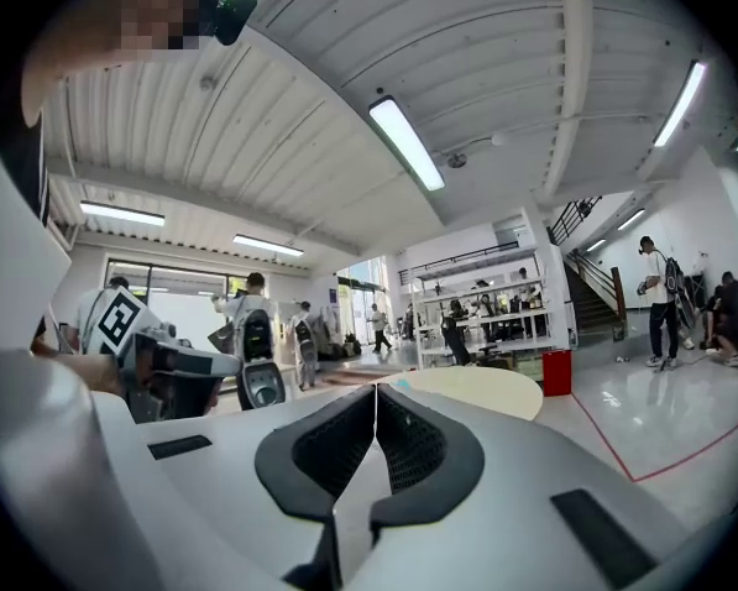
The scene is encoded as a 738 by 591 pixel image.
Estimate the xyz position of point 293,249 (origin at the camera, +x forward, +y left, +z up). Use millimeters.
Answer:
(3048, 1301, 799)

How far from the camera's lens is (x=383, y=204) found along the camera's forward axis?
2636mm

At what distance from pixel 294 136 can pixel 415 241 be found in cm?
265.7

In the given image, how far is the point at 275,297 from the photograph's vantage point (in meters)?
4.459

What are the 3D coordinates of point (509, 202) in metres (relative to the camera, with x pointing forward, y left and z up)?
(2.400, -2.285, 1.528)

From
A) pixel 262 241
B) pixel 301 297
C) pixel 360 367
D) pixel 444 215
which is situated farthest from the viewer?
pixel 301 297

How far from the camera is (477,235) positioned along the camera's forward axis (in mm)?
7094

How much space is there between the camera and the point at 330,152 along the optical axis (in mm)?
1632

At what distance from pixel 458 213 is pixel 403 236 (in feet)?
3.636

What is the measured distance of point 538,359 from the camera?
179.2cm

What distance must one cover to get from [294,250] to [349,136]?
6.824 ft

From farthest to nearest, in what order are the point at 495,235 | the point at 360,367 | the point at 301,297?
the point at 495,235 → the point at 301,297 → the point at 360,367

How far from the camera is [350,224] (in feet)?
10.256

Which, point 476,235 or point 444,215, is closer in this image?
point 444,215

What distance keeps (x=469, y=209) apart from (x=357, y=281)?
3.729 metres

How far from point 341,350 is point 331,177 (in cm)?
448.0

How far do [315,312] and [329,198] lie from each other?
363.6cm

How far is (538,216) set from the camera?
211.5cm

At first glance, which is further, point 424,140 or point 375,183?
point 375,183

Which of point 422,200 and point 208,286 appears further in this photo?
point 208,286

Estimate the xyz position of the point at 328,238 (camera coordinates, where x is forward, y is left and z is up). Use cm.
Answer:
(339.9, 77.2, 108.6)

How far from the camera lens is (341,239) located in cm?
363.8

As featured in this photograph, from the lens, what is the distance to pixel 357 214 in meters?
2.850
